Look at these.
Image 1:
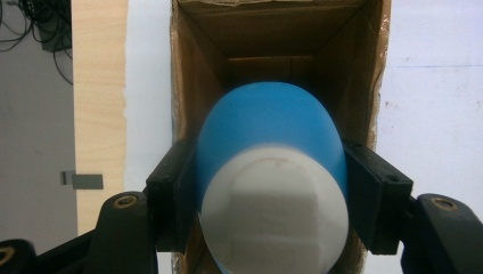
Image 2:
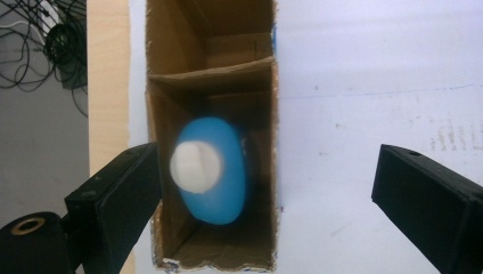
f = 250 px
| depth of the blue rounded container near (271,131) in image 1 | 8 centimeters |
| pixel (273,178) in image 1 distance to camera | 6 centimeters |
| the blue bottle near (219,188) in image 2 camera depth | 16 centimeters |
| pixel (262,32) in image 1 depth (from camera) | 16 centimeters |
